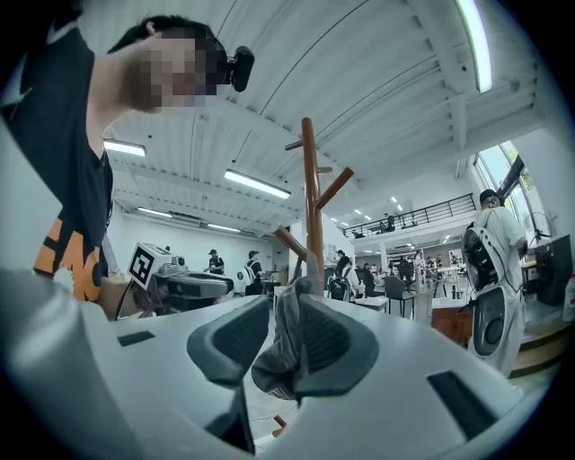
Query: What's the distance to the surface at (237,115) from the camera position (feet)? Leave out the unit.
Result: 4
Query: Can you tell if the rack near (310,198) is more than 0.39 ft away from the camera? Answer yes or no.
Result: yes
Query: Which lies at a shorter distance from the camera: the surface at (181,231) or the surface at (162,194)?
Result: surface at (162,194)
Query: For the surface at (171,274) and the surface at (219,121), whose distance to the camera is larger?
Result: surface at (219,121)
